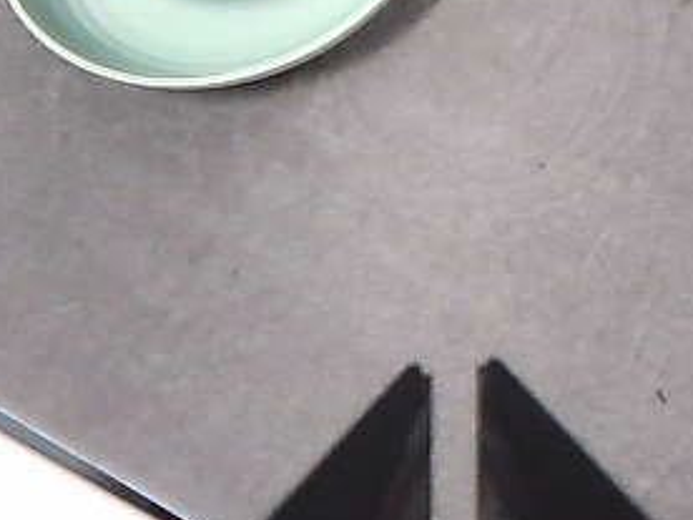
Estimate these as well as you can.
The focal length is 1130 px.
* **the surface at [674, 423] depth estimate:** 373 mm.
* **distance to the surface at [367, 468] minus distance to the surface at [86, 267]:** -347 mm.
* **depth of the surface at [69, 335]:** 439 mm.
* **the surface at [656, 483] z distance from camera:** 369 mm.
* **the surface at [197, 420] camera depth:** 416 mm.
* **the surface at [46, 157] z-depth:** 468 mm.
